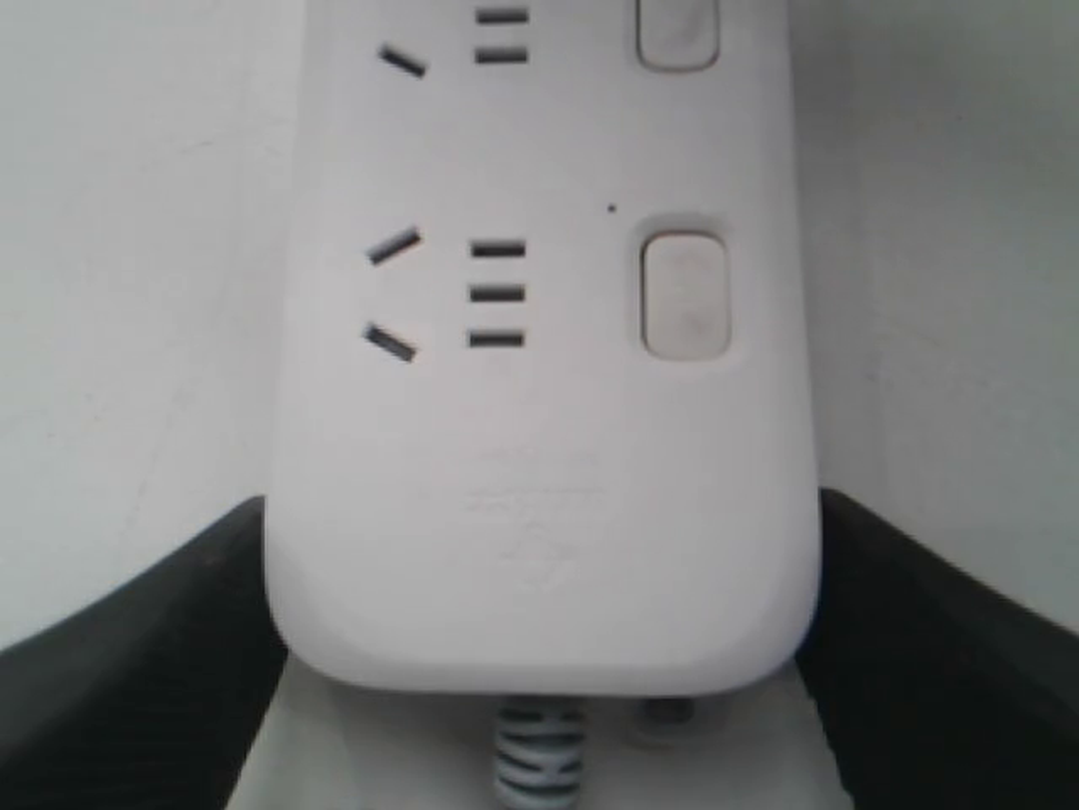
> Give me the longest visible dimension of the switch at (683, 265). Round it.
around 2 cm
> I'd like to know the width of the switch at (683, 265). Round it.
About 1 cm, judging by the image.
